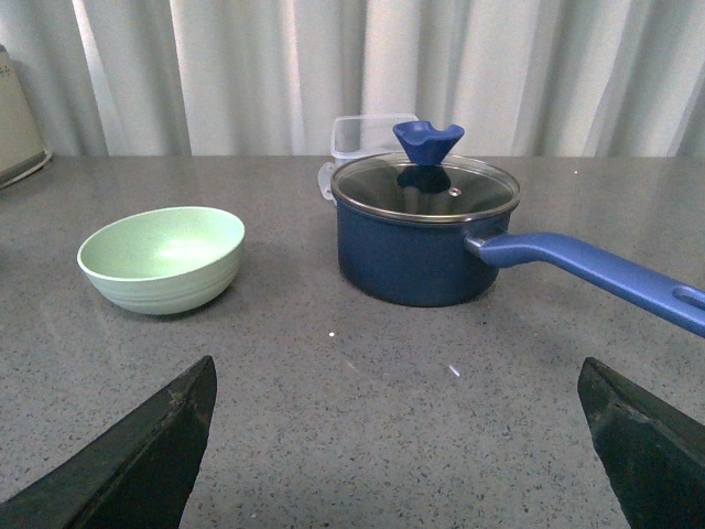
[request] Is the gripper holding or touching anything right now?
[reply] No, the gripper's dark fingers are open and not holding anything.
[request] the depth at pixel (117, 485)? A rough figure will do.
[reply] Roughly 65 mm.
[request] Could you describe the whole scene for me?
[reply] A pale green bowl and a dark blue pot with a glass lid and a long blue handle sit on a speckled gray surface. Behind the pot is a clear plastic item, and a beige object is partly visible at the left edge in front of a white curtain. Two dark gripper fingers reach in from the bottom corners.
[request] Pixel (354, 397) vs the green bowl at (163, 259), which is nearer the lens?
[reply] That's pixel (354, 397).
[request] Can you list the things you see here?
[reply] Pale green bowl, blue lidded pot, clear plastic item, part of a beige object, white curtain, gripper fingers
